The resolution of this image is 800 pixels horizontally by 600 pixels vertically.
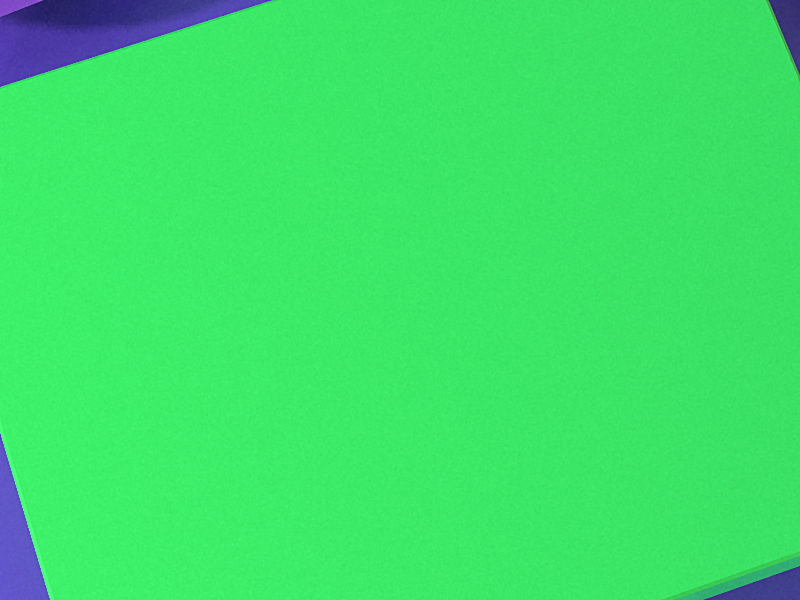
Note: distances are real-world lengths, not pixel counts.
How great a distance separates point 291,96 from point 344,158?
18 millimetres

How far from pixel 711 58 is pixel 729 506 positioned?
9.5cm

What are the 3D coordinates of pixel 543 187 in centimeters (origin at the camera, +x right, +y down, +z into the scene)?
(3.0, -2.3, 41.1)

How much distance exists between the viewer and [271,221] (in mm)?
409

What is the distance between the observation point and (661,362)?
1.318 feet

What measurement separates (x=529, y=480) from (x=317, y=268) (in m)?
0.061

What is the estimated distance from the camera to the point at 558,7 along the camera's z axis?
16.56 inches

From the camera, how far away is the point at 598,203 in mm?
410

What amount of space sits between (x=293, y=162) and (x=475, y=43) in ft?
0.152

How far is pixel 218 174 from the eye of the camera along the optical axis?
41.2cm

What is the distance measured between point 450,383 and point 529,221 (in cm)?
3.8

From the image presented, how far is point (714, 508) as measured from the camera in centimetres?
39.5

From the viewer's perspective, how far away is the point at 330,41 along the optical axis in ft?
1.374

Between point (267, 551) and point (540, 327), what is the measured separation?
7.1cm

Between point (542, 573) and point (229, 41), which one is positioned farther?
point (229, 41)

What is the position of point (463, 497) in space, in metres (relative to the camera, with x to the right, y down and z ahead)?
(0.013, 0.039, 0.395)

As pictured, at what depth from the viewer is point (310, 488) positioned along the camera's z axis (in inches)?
15.57

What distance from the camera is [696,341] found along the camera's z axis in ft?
1.322

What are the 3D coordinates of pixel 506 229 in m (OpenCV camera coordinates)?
(0.022, -0.015, 0.409)
